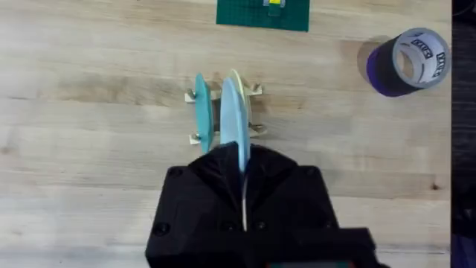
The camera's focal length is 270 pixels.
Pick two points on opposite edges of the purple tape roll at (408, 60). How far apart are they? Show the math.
Real size ≈ 8.7 cm
Edge pixels: (394, 38), (420, 89)
Size in pixels = √((420 − 394)² + (89 − 38)²) = 57 px
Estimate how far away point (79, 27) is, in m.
0.447
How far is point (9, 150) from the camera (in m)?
0.428
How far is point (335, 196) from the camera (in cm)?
46.4
